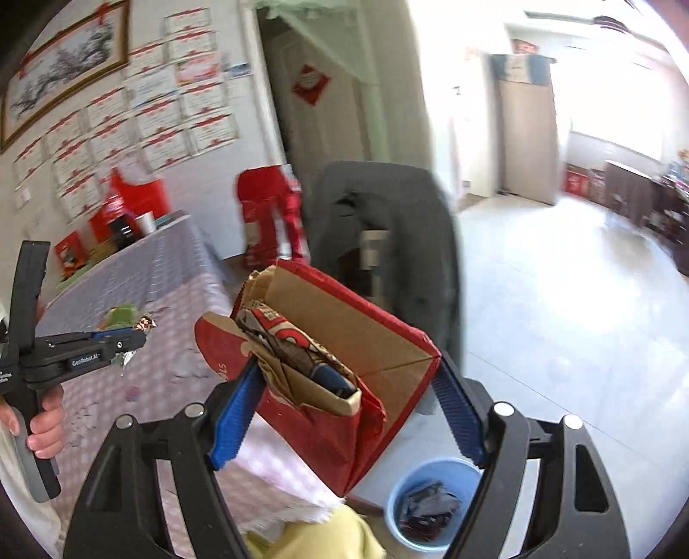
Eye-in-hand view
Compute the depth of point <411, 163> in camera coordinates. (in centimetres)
183.2 centimetres.
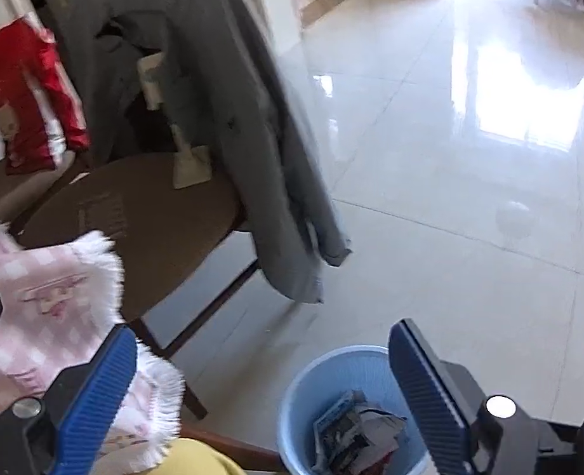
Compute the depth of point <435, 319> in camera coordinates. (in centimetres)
86.8 centimetres.
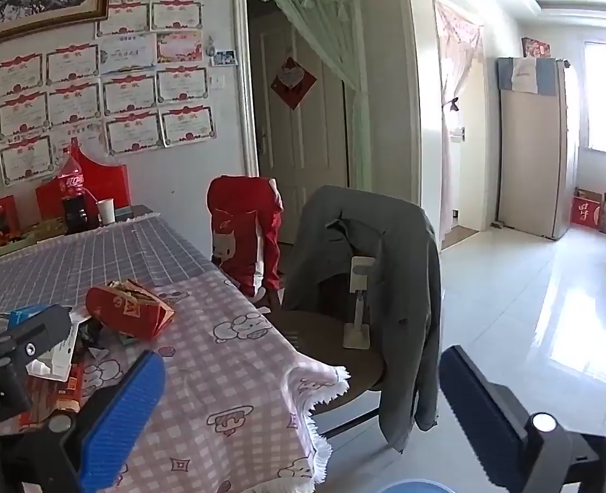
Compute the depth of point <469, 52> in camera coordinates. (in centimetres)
225.0 centimetres.
